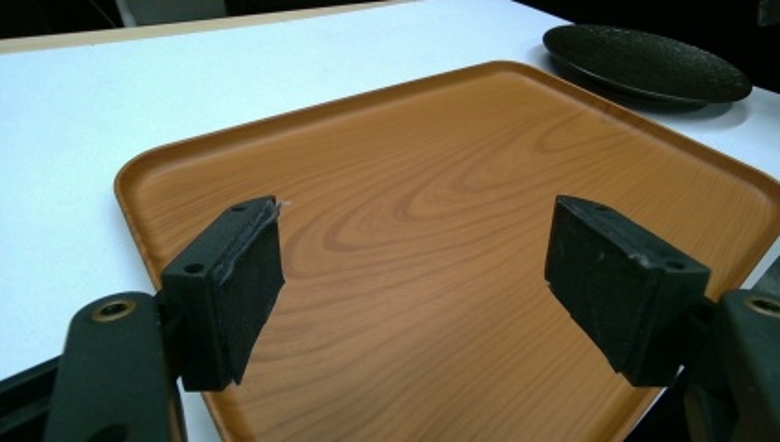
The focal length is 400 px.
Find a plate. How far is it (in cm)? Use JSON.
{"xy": [644, 61], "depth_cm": 45.5}
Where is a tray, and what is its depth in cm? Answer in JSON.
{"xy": [442, 212], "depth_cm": 24.4}
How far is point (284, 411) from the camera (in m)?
0.15
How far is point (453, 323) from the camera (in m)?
0.19
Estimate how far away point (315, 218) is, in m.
0.23
